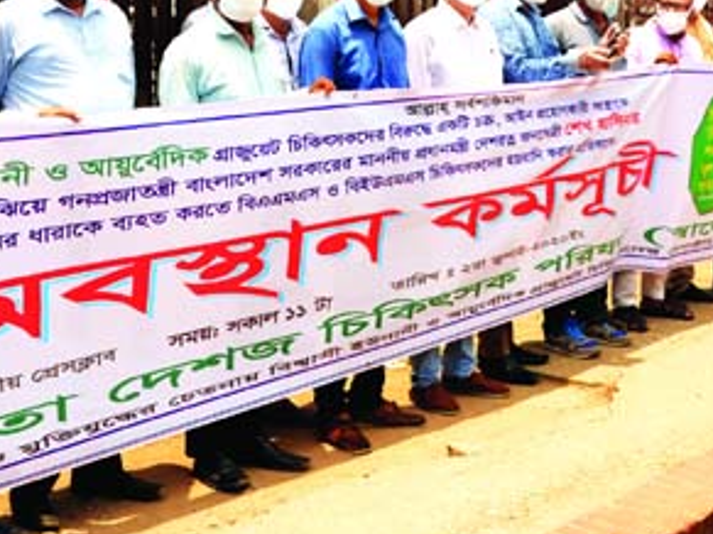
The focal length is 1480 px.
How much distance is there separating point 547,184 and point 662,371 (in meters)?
0.94

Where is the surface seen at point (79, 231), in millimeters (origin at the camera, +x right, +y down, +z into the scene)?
(-779, -100, 4163)

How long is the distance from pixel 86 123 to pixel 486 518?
164cm

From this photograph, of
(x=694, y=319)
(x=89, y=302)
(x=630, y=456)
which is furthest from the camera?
(x=694, y=319)

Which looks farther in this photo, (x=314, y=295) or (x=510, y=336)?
(x=510, y=336)

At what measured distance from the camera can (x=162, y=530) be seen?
4399mm

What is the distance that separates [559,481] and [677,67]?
298cm

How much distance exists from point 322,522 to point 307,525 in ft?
0.15

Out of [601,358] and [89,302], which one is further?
[601,358]

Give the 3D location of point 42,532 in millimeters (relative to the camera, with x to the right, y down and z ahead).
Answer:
(-918, 778, 4338)

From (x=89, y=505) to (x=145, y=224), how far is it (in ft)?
3.09

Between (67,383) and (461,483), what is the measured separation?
52.4 inches

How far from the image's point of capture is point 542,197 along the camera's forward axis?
6239mm

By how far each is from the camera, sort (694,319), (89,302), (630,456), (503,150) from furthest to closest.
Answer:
(694,319), (503,150), (630,456), (89,302)

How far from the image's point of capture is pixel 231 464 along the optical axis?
485 centimetres

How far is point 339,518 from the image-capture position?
4.40 m

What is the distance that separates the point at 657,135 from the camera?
706cm

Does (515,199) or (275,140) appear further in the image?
(515,199)

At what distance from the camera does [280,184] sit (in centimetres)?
481

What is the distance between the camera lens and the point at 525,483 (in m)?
4.73

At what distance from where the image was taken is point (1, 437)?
4029 millimetres

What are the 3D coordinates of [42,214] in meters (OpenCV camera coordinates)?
(-0.86, -0.14, 4.05)

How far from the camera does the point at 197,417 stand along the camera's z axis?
4.60m
